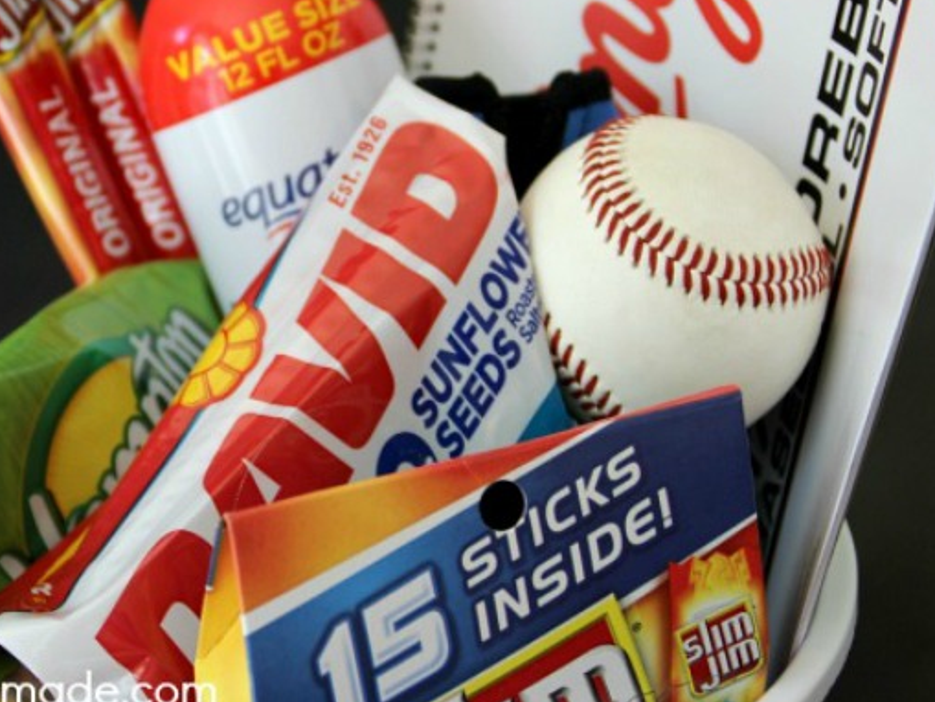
Need depth of the baseball at [673, 267] from the camera.
53.3 cm.
Tell me how wide the baseball at [673, 267] is.
7.4 cm.
How far are the green snack bag at [10, 467] and the baseball at [673, 267] from each other?
17.1 cm.
